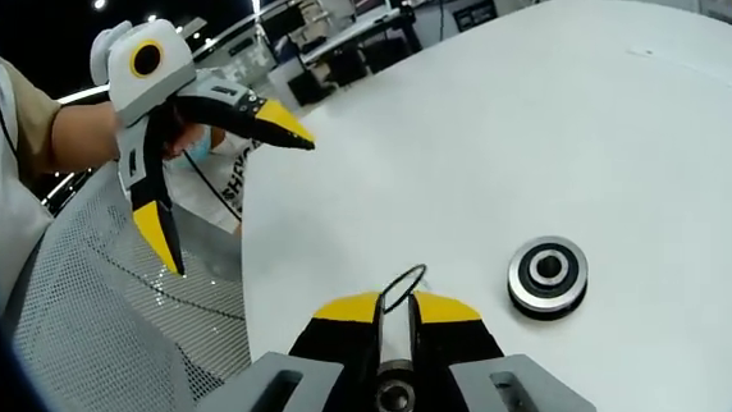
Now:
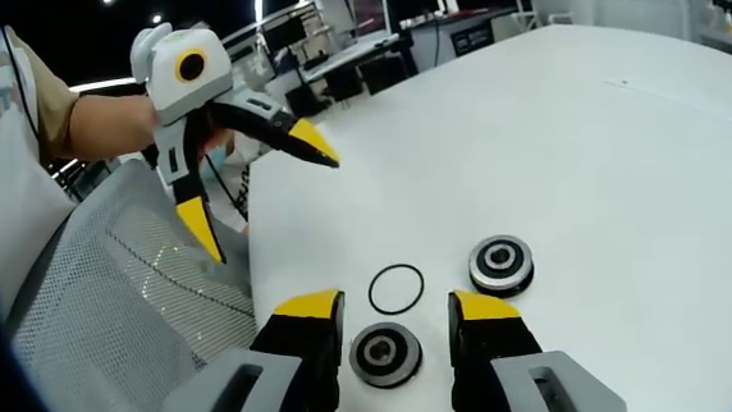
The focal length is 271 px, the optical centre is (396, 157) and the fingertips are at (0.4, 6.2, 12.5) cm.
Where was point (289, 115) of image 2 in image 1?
[262, 99]
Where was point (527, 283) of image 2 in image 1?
[579, 301]
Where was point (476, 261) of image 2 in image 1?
[518, 273]
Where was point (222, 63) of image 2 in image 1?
[181, 53]
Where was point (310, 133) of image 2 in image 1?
[278, 113]
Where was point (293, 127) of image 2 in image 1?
[260, 109]
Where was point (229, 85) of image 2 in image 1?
[192, 75]
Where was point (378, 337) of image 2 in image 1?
[391, 377]
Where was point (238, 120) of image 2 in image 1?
[205, 111]
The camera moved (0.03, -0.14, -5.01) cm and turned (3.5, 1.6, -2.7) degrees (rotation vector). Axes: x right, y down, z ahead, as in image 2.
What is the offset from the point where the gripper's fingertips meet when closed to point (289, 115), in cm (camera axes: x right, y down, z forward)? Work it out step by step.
Same point in image 1: (262, 99)
Lens distortion: too large to triangulate
Depth by eye ≈ 21.3 cm
Right of the camera ≈ -9.0 cm
Down from the camera ≈ -3.5 cm
From the fingertips = (right, down, depth) - fingertips = (-9.0, -3.5, 21.3) - (0.4, 6.2, 12.5) = (-9.4, -9.7, 8.8) cm
If I closed now, would that point be between the fingertips? no
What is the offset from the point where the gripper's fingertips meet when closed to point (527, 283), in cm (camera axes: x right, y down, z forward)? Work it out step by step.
Same point in image 1: (579, 301)
Lens distortion: too large to triangulate
Depth by eye ≈ 14.5 cm
Right of the camera ≈ 8.4 cm
Down from the camera ≈ 8.1 cm
From the fingertips = (right, down, depth) - fingertips = (8.4, 8.1, 14.5) - (0.4, 6.2, 12.5) = (8.0, 1.9, 2.0) cm
If I closed now, would that point be between the fingertips? no
